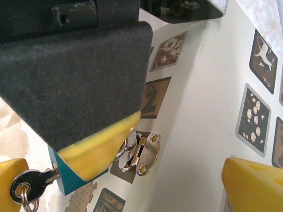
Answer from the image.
- what sideways move puts the gripper in line with the key at (27, 185), in metres?
= 0.042 to the left
- i need the depth for the key at (27, 185)
Use metres. Number only.
= 0.082
- Depth of the blue padlock at (67, 179) from the viewer, in metres? Number only.
= 0.085
- How much left-right adjustment before the fingers are lined up with the blue padlock at (67, 179), in metres?
= 0.026 to the left
